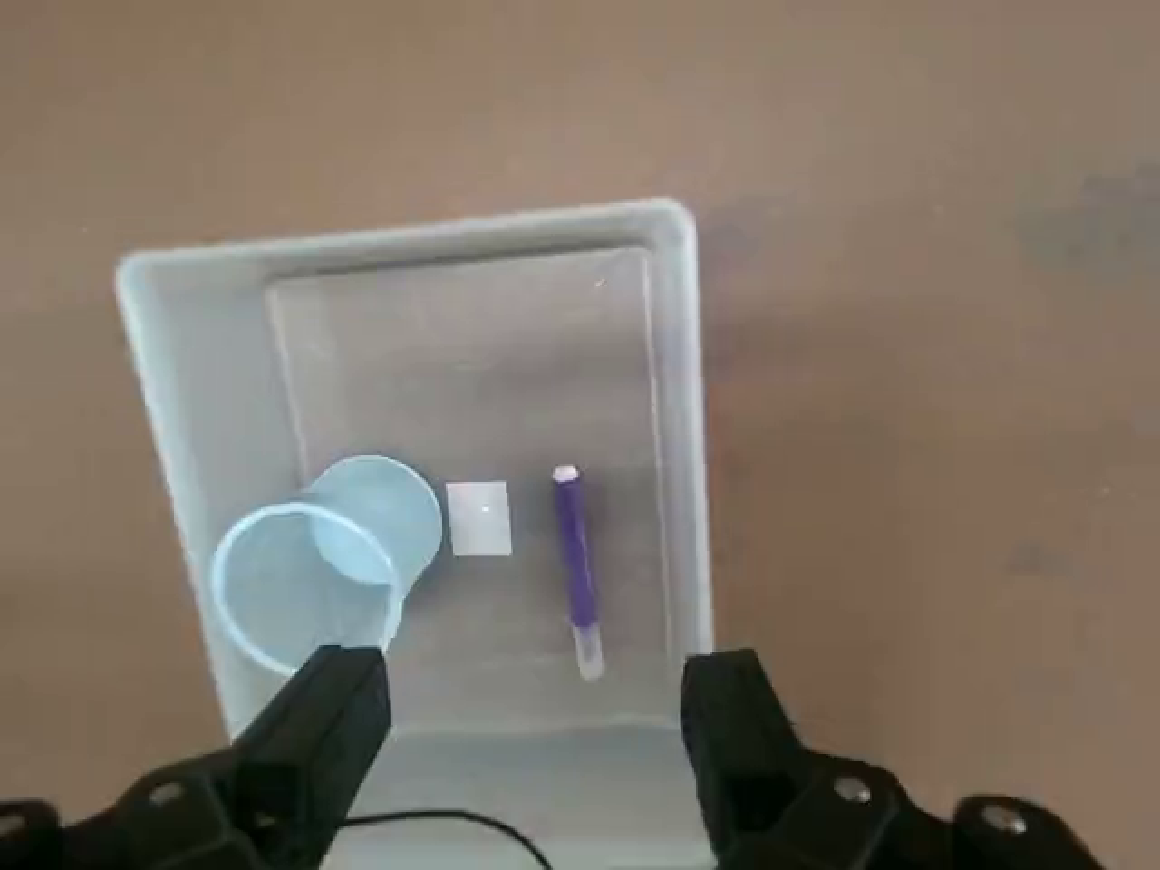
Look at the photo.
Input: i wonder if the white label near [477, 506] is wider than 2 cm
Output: Yes
